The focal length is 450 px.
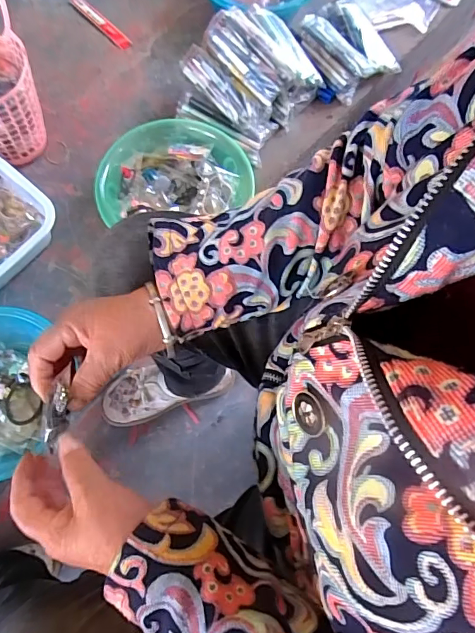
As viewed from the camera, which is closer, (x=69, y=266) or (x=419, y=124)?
(x=419, y=124)

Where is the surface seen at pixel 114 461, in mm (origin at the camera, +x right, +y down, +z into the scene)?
(-223, 261, 806)

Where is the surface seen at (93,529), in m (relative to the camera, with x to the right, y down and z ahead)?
(-0.093, 0.137, 0.287)

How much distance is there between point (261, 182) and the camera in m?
0.807

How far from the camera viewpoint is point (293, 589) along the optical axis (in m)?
0.306

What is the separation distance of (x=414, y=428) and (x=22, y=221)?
0.668 metres

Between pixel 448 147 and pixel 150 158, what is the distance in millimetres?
571

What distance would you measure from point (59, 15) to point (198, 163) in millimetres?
494

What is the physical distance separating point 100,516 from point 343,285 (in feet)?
0.689

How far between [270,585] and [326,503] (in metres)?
0.111

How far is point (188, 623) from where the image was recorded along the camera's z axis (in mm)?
268

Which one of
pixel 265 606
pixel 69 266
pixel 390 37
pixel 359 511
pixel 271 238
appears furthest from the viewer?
pixel 390 37

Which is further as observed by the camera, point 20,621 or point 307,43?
point 307,43

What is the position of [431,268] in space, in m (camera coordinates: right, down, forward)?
(0.070, -0.017, 0.168)

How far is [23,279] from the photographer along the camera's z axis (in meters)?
0.719

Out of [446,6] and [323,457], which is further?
[446,6]

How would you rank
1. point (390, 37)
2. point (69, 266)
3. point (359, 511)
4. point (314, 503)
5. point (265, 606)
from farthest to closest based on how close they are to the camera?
point (390, 37) → point (69, 266) → point (265, 606) → point (314, 503) → point (359, 511)

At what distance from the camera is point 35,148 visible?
756mm

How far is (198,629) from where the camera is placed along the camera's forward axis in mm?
265

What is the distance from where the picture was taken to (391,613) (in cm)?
18.5

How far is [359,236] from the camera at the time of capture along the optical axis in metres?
0.282

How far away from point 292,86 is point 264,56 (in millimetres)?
68

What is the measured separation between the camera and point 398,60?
2.939 ft
